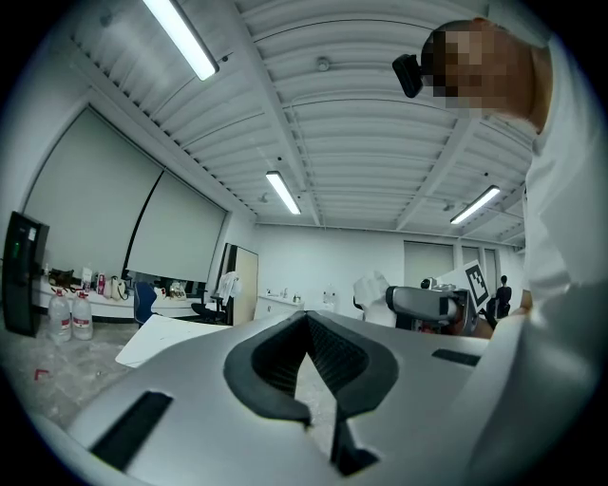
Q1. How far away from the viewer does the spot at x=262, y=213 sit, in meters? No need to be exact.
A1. Around 4.10 m

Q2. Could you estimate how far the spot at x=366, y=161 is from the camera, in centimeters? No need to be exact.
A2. Around 179 cm

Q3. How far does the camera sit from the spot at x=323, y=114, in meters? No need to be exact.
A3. Around 1.26 m

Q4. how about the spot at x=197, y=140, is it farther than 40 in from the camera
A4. Yes

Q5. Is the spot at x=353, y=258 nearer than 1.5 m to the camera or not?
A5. No

